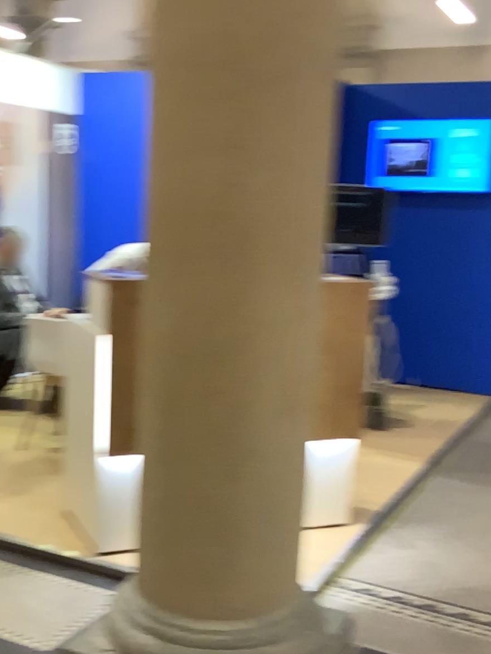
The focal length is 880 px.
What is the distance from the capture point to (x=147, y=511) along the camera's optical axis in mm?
2565

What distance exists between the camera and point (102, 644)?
266cm

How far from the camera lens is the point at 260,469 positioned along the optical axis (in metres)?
2.48

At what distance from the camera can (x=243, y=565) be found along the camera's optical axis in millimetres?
2508

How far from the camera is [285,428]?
8.25 ft

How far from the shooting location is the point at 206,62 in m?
2.33

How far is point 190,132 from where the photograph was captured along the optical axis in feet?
7.80

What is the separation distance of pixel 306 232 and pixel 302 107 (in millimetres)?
327

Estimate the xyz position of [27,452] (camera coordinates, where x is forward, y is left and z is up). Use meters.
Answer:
(4.75, 1.19, -0.69)

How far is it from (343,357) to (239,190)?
1556 millimetres

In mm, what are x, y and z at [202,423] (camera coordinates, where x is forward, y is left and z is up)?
(2457, 121, -271)

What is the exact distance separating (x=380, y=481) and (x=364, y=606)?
1.00 m

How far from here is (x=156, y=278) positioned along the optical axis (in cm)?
250

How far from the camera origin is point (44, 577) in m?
3.36

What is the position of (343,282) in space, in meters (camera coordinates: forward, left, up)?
(3.73, -0.41, 0.19)
